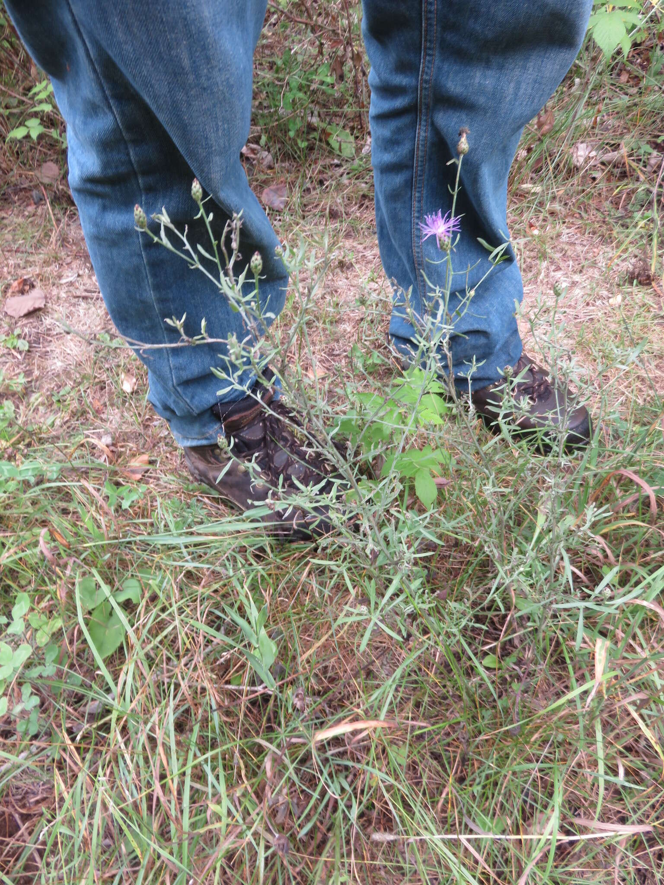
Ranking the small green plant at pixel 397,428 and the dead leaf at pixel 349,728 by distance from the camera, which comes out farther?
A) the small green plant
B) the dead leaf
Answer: A)
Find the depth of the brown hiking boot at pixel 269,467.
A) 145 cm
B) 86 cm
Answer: B)
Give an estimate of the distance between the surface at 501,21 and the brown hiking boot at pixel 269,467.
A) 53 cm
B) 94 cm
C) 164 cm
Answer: A)
